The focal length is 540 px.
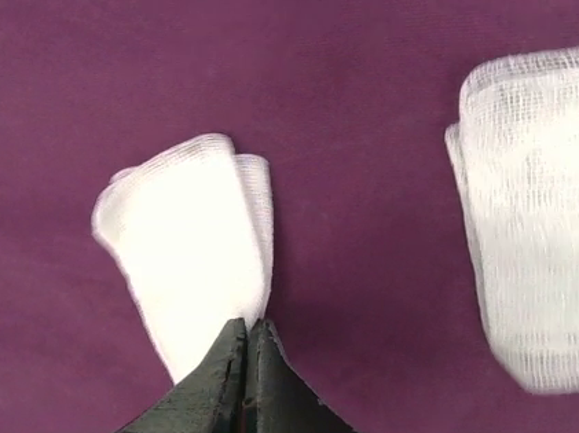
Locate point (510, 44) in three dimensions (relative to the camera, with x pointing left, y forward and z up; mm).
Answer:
(-47, 116, 37)

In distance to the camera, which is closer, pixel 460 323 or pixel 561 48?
pixel 561 48

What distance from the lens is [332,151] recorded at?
0.450 feet

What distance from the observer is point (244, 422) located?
8.2 cm

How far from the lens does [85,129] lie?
0.539 feet

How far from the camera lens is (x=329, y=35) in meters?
0.130

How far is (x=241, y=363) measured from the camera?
10.8 cm

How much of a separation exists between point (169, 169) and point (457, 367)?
0.094 m

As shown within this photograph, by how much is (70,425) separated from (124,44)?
0.469 ft

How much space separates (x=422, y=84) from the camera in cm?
12.5

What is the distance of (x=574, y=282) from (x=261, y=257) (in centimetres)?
7.7

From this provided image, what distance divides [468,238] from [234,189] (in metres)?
0.062

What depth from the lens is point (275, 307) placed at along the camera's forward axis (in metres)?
0.155

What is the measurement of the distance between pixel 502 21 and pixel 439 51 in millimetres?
14

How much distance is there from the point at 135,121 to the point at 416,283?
9.1 cm

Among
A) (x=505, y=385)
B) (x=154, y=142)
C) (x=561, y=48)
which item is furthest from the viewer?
(x=154, y=142)

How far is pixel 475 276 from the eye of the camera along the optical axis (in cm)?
13.0

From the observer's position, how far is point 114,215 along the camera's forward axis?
16.1 centimetres

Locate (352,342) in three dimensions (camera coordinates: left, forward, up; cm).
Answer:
(-1.8, 14.8, -3.5)

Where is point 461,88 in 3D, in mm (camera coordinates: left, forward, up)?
(-38, 121, 29)

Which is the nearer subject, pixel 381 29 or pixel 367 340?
pixel 381 29

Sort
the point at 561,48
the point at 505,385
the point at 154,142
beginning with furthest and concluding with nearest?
the point at 154,142, the point at 505,385, the point at 561,48
